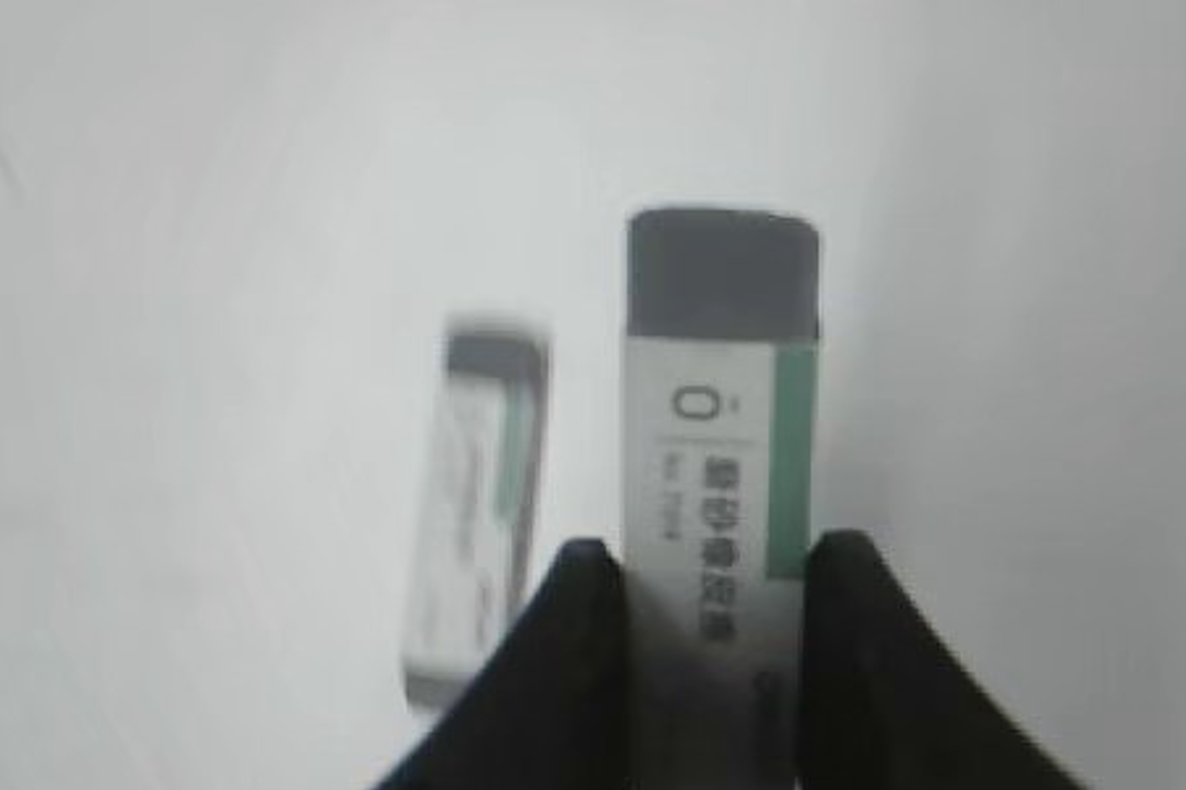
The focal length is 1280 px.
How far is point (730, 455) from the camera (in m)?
0.103
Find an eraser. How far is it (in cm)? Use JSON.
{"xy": [722, 450], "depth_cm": 10.3}
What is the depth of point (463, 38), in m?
0.215
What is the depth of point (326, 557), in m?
0.217
